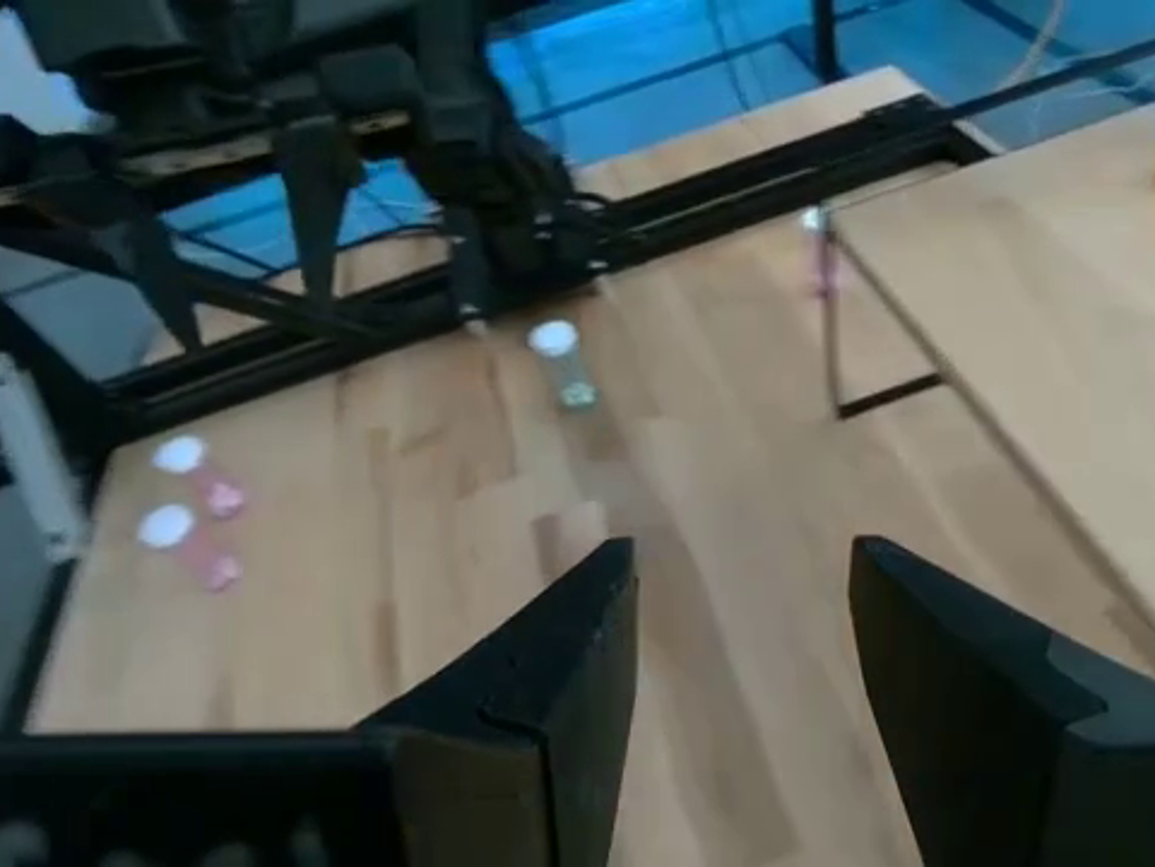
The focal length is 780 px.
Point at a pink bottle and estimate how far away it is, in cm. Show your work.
Location: (181, 461)
Edges: (167, 444), (241, 506)
Size in the image = √((241 − 167)² + (506 − 444)²) = 97 px
Actual size ≈ 6.2 cm
Depth = focal length × actual size / size in the image = 780 × 6.2 / 97 = 49.9 cm
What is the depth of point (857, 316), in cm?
54.4
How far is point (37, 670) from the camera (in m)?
0.474
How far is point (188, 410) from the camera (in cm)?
60.8
